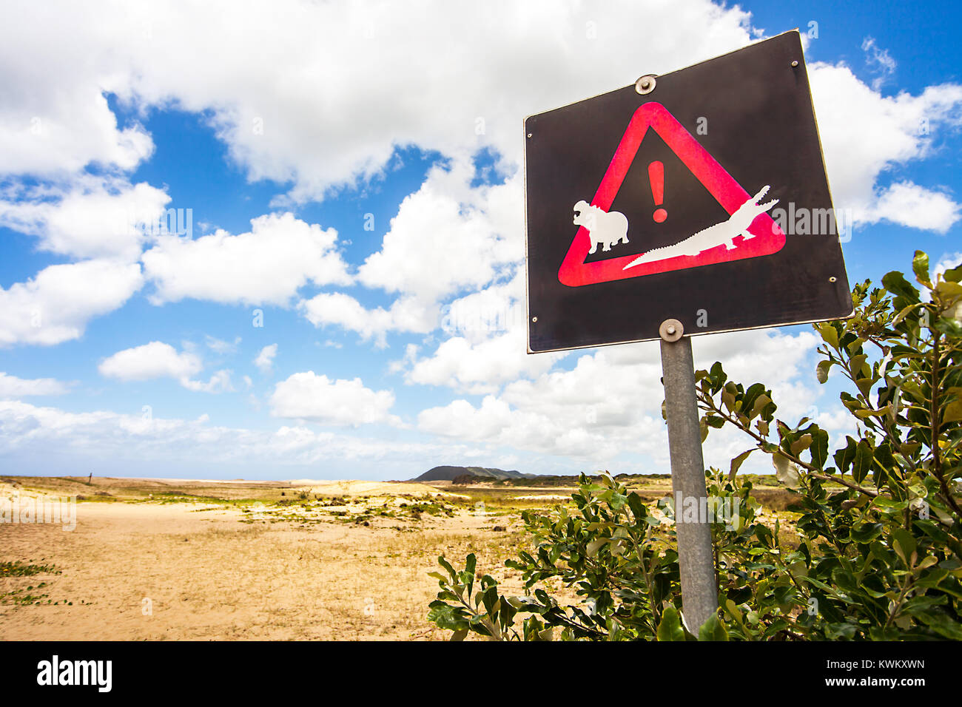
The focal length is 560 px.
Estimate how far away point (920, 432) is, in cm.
105.7
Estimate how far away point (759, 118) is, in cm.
106.7
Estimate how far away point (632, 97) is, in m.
1.20
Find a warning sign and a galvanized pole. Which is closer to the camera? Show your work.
Warning sign: pixel (683, 205), depth ~ 109.3 cm
Galvanized pole: pixel (687, 478), depth ~ 97.8 cm
Depths: 97.8 < 109.3
Answer: galvanized pole
